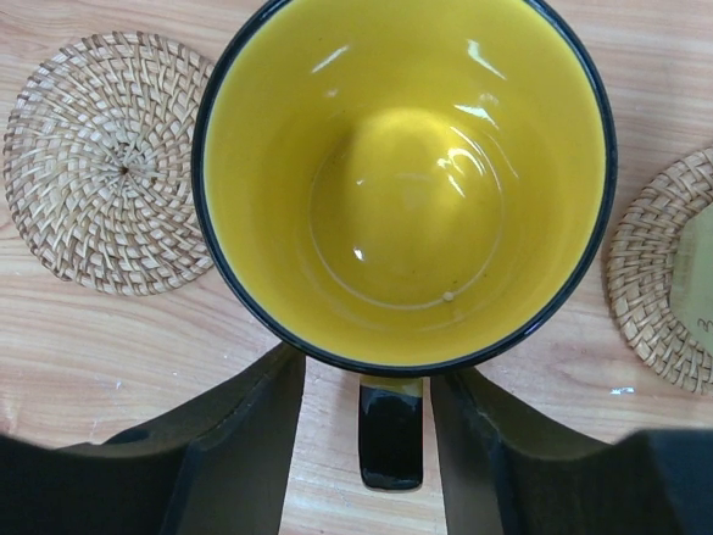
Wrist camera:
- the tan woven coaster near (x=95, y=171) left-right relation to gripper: Left
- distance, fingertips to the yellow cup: 6.4 centimeters
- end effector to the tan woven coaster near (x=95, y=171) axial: 7.9 centimeters
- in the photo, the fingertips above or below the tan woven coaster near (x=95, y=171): Below
